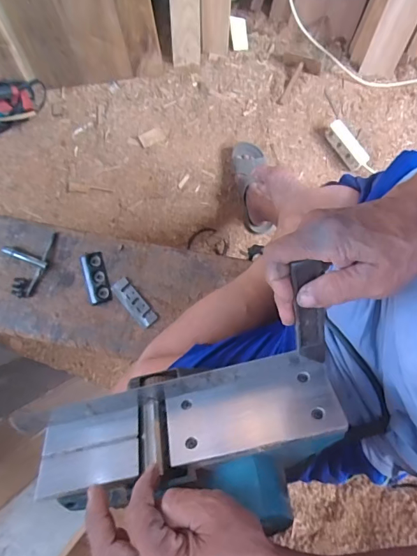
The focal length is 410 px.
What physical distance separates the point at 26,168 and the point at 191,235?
59.1 centimetres

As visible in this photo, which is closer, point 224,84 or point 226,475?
point 226,475

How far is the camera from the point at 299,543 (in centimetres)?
84.6

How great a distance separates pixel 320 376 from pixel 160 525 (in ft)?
0.62

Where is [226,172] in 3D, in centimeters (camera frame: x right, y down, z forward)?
(5.5, -33.2, 130.3)

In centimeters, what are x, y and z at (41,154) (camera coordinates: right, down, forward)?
(-54.9, -40.5, 135.8)

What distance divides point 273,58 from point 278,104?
182 millimetres

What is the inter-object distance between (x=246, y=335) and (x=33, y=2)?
1.21m

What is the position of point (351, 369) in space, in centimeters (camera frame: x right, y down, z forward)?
(15.4, 9.8, 44.5)

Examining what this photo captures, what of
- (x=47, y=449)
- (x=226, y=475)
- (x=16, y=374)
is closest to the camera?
(x=226, y=475)

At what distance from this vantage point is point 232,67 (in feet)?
4.48

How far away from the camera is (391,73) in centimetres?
139.9

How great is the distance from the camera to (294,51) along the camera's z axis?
1.35m

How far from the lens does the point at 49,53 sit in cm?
129.4

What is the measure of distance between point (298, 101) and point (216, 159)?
0.33 meters

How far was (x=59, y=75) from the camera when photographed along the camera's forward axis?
1.35 m

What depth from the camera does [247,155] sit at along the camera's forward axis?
4.170 feet

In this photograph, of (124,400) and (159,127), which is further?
(159,127)

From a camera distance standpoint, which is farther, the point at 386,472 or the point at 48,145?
the point at 48,145

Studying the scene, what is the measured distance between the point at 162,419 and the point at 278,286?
0.570ft

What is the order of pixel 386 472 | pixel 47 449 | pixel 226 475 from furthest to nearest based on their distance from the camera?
pixel 386 472, pixel 47 449, pixel 226 475

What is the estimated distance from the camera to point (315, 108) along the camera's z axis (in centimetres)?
131.4

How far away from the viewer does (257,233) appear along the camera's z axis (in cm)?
125.6
